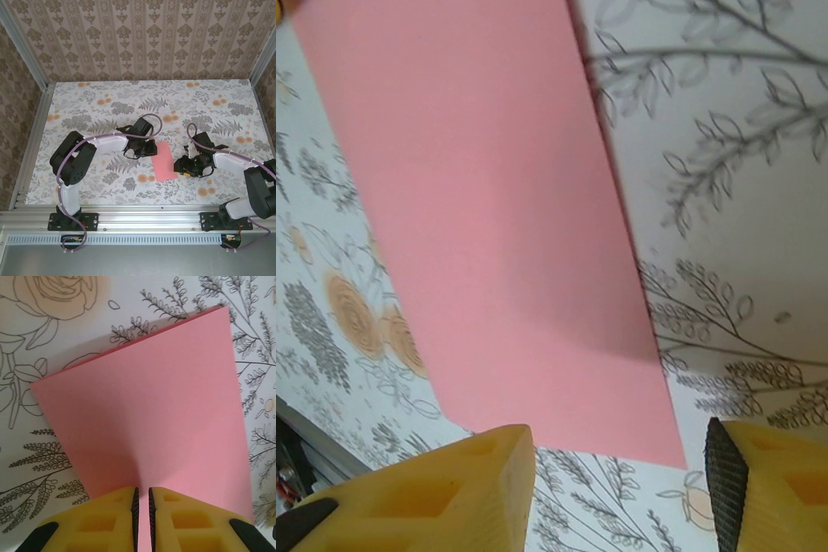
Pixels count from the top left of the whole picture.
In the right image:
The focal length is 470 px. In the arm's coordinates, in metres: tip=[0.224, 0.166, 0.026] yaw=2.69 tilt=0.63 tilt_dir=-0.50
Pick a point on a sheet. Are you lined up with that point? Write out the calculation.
Sheet: pixel (484, 217)
Spot straight below the gripper: (666, 397)
Offset right in the picture ~ -0.054 m
Offset up in the picture ~ 0.034 m
Picture right, in the arm's axes = (cos(yaw), sin(yaw)) = (cos(2.69), sin(2.69)) = (-0.900, 0.436)
Picture up, in the arm's axes = (-sin(yaw), cos(yaw)) = (-0.436, -0.900)
Move = offset right * picture right + offset up * picture up = -0.054 * (-0.900, 0.436) + 0.034 * (-0.436, -0.900) = (0.034, -0.054) m
Goal = tip + move = (0.224, 0.166) + (0.034, -0.054) = (0.258, 0.112) m
Length of the move = sqrt(0.034**2 + (-0.054)**2) = 0.064 m
Lined up (within 0.02 m)? 0.064 >= 0.02, so no
